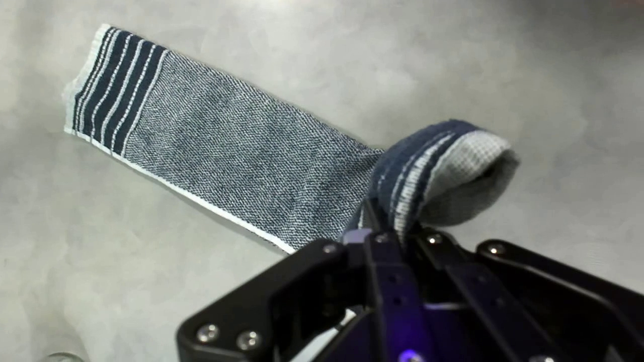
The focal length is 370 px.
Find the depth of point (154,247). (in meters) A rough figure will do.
0.46m.

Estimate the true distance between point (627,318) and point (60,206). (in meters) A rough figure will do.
0.59m.

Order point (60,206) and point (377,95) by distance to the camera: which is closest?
Point (377,95).

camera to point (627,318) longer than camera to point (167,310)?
No.

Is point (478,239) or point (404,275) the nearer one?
Point (404,275).

